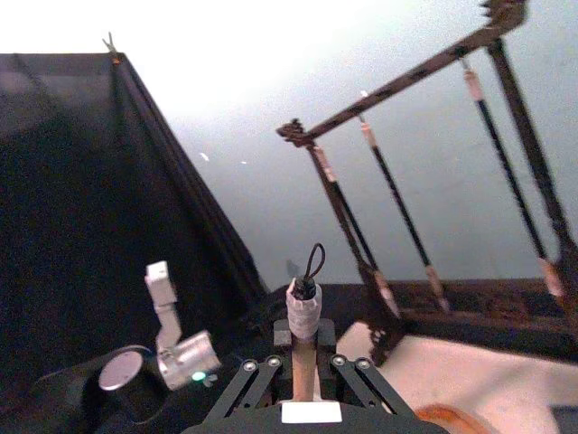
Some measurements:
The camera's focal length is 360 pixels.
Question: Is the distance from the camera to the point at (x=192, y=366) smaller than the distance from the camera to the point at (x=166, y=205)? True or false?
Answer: true

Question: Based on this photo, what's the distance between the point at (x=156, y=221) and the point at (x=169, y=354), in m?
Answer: 0.632

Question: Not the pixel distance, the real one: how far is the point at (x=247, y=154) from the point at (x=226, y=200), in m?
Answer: 0.238

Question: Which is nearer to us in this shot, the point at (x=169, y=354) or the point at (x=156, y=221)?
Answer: point at (x=169, y=354)

